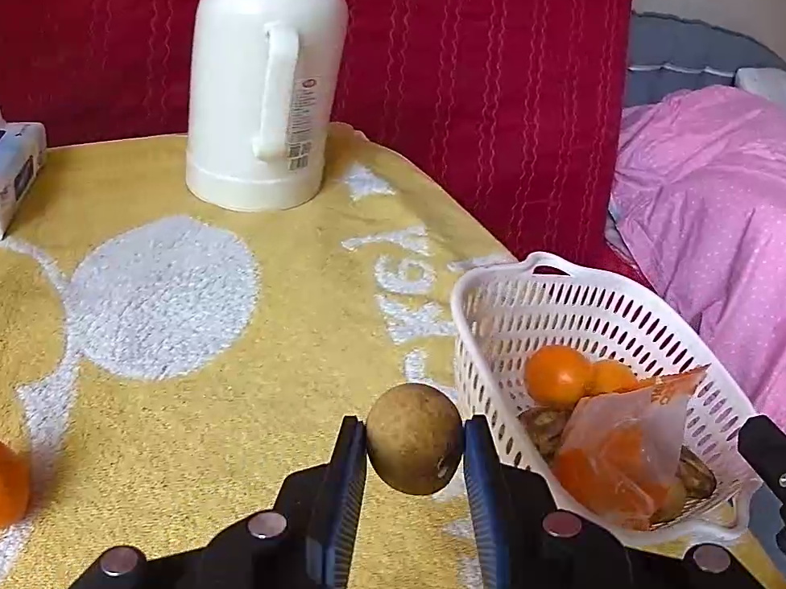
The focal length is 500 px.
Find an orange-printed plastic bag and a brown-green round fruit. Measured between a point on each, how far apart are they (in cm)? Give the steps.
Orange-printed plastic bag: at (622, 442), depth: about 19.4 cm
Brown-green round fruit: at (411, 425), depth: about 11.2 cm
Offset in the image plane: about 9.5 cm
Depth offset = 19.4 - 11.2 = 8.2 cm
Total distance = sqrt(offset in the image plane^2 + depth offset^2) = sqrt(9.5^2 + 8.2^2) = 12.5 cm
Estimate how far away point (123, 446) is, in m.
0.206
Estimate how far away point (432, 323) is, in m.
0.324
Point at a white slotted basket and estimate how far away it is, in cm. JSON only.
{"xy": [515, 308], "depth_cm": 27.9}
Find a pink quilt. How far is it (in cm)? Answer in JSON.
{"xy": [734, 207], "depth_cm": 92.2}
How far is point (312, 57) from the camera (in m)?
0.330
